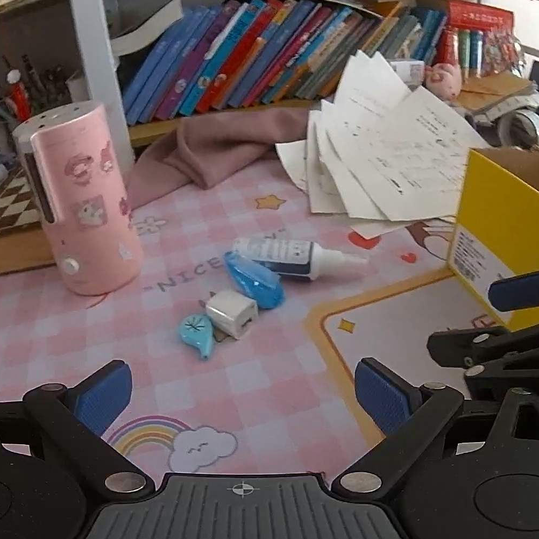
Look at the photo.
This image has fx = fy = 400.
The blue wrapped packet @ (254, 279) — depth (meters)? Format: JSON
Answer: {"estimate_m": 0.310}
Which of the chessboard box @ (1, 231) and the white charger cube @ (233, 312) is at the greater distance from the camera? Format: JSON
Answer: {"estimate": "chessboard box"}
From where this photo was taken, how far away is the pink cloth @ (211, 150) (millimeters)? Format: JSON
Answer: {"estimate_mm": 540}
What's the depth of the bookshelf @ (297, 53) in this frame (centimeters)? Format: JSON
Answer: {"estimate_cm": 62.4}
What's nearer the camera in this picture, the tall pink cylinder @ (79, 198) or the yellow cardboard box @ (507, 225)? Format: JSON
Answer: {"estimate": "yellow cardboard box"}
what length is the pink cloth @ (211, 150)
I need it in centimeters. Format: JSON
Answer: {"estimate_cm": 25.7}
